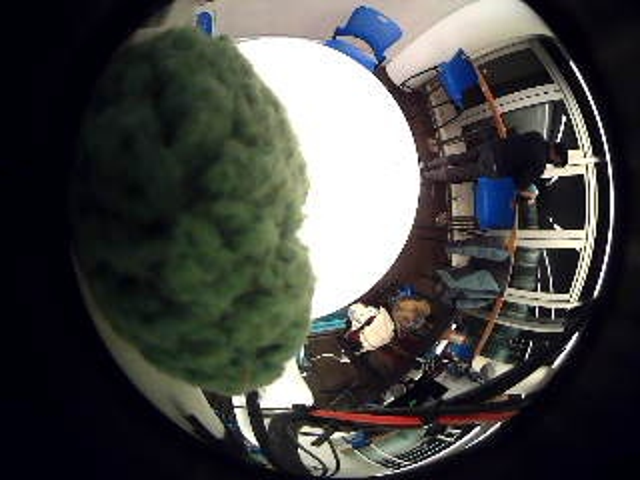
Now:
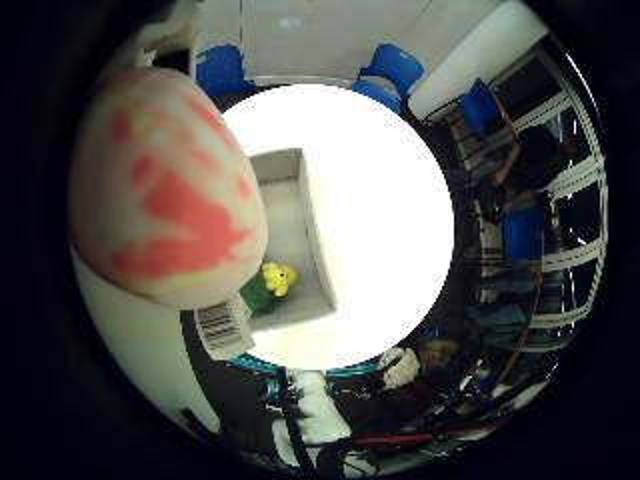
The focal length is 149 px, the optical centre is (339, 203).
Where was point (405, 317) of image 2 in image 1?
[366, 264]
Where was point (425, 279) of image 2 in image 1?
[386, 226]
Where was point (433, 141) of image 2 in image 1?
[407, 105]
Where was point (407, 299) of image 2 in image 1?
[367, 245]
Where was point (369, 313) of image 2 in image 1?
[326, 257]
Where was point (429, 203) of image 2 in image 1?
[391, 150]
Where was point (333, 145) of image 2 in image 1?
[289, 88]
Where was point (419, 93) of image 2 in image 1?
[397, 57]
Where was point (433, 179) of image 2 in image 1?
[397, 129]
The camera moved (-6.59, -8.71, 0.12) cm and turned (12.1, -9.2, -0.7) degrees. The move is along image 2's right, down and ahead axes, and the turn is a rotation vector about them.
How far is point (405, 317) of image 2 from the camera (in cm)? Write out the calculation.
Match in image 1: (366, 264)
Lens distortion: too large to triangulate
Depth by eye ≈ 41.3 cm
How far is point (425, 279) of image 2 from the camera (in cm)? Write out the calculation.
Match in image 1: (386, 226)
Lens distortion: too large to triangulate
Depth by eye ≈ 46.8 cm
